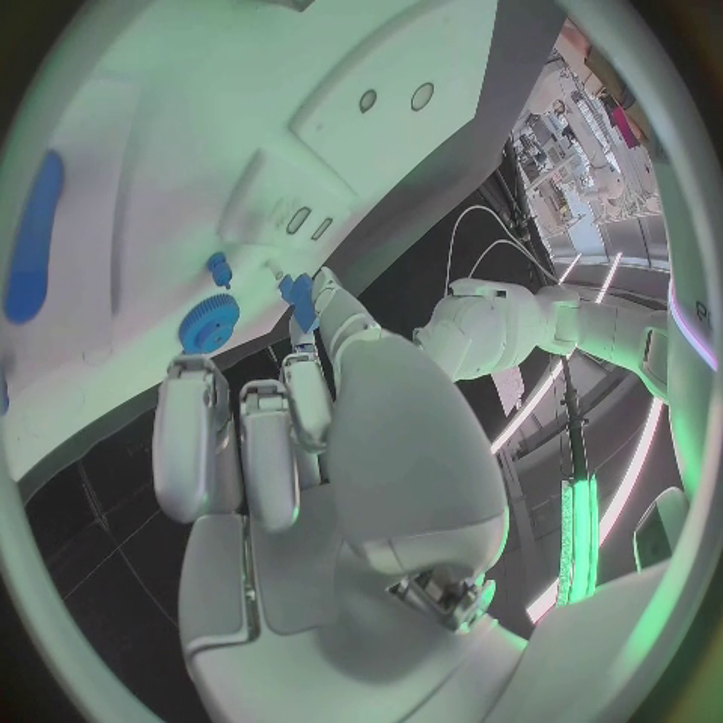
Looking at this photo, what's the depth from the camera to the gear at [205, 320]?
about 142 mm
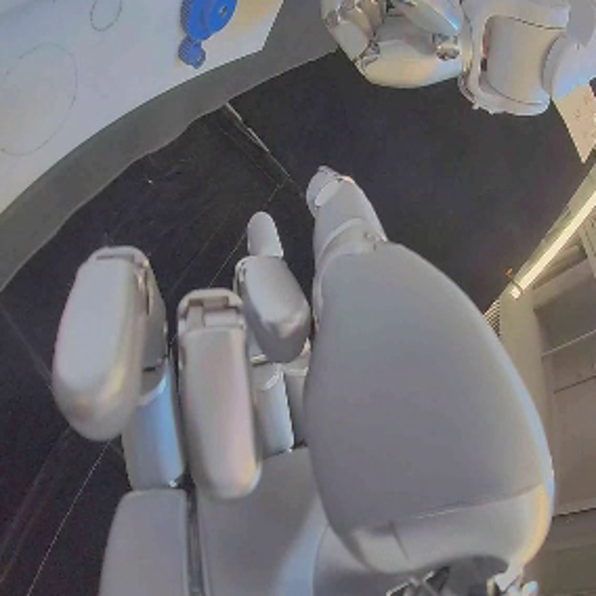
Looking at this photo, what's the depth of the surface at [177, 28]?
about 192 mm
